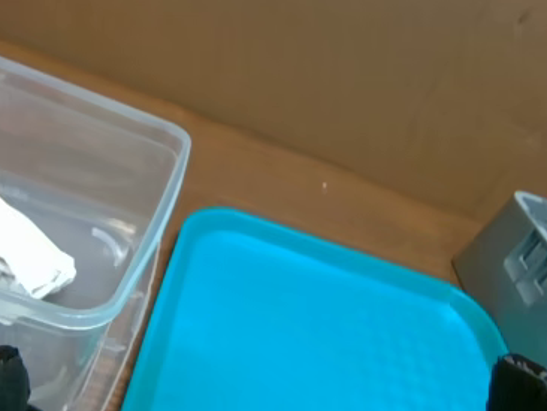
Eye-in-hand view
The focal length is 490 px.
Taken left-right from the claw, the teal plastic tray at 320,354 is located 46 millimeters to the right.
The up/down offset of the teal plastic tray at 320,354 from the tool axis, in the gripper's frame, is 188 millimeters down.
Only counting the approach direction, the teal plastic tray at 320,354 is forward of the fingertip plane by 203 millimeters.
